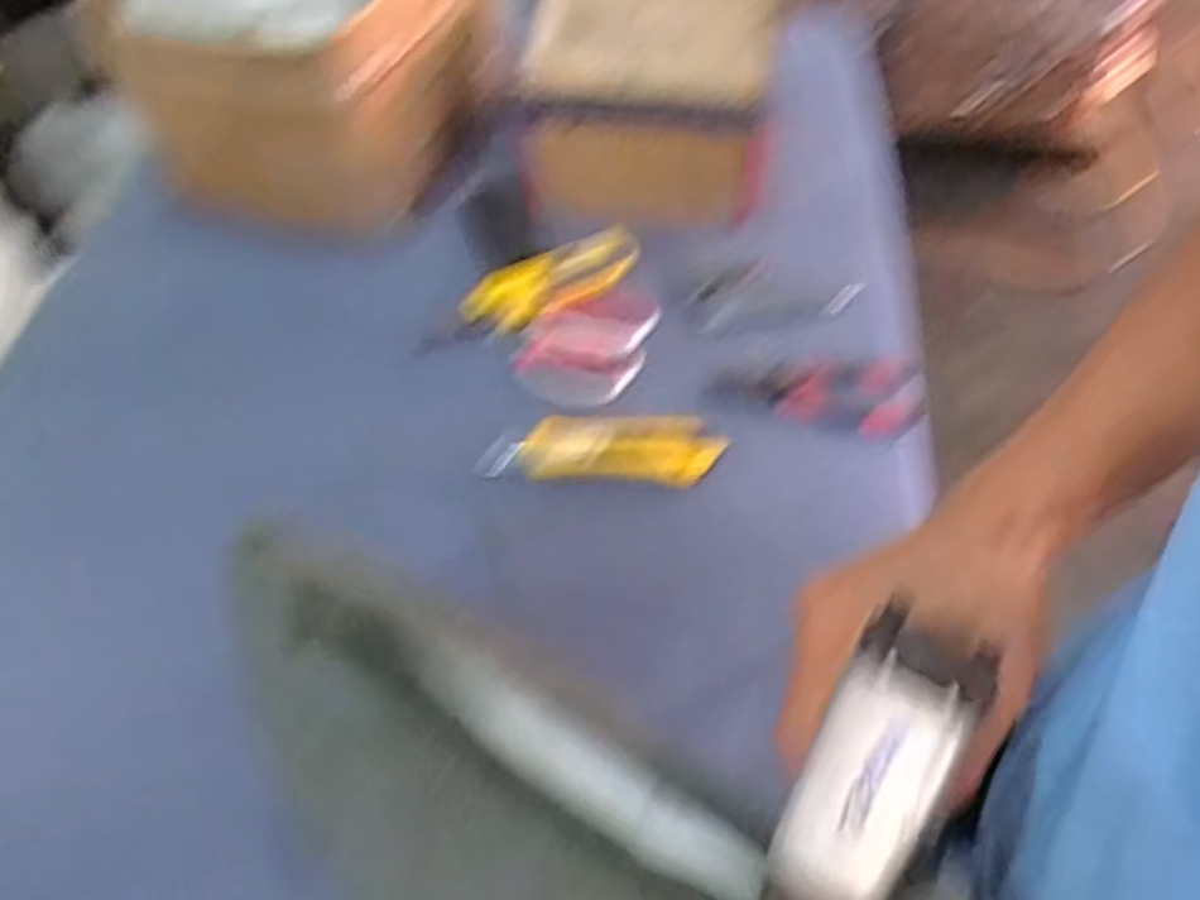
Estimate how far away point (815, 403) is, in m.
0.724
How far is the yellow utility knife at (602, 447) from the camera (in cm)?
69.5
